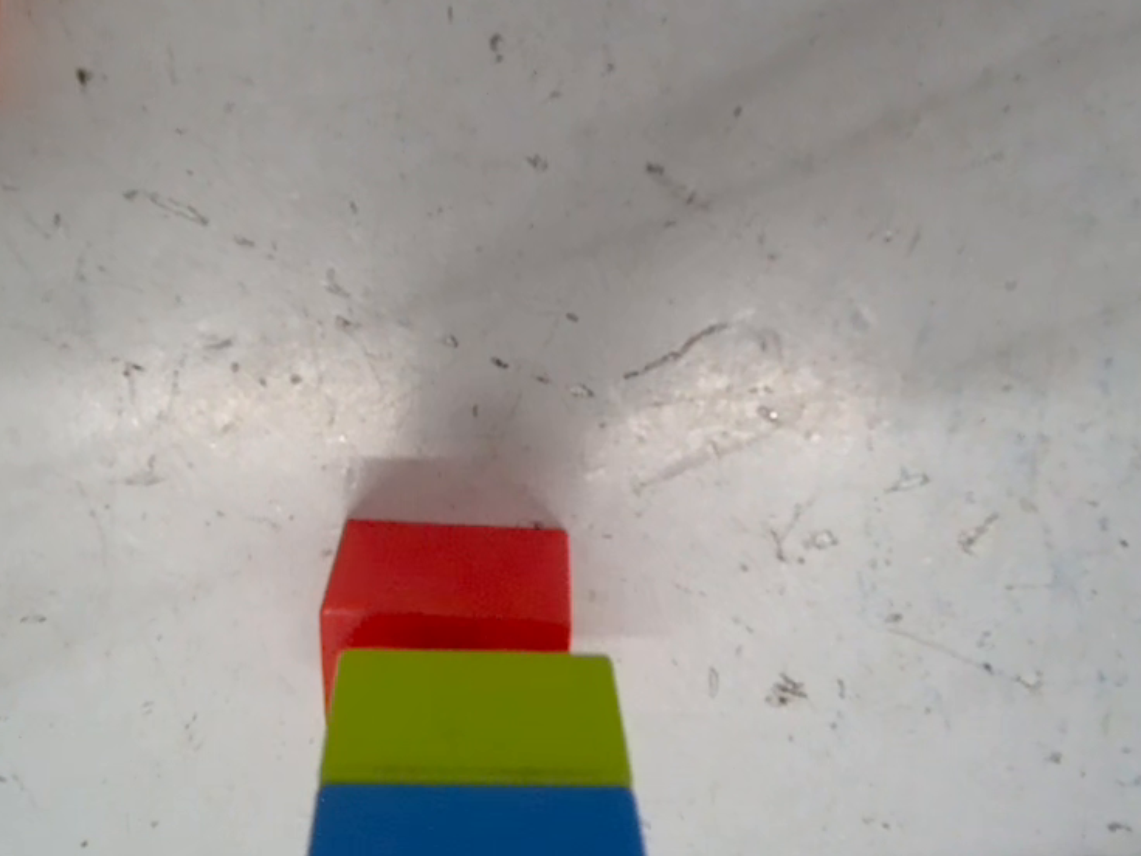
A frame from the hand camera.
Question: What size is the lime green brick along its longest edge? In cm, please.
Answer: 3.0 centimetres

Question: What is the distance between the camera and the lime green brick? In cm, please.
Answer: 10.8 centimetres

